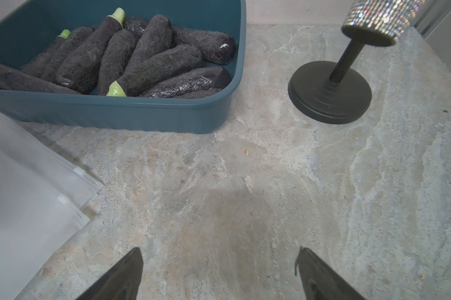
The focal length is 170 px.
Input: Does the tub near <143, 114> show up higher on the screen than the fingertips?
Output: yes
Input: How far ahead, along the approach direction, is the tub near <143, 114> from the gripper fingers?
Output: 12.2 centimetres
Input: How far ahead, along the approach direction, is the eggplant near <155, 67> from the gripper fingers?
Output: 19.5 centimetres
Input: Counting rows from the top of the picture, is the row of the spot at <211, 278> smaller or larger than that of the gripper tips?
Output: larger
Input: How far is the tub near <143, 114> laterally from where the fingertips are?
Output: 8.5 centimetres left
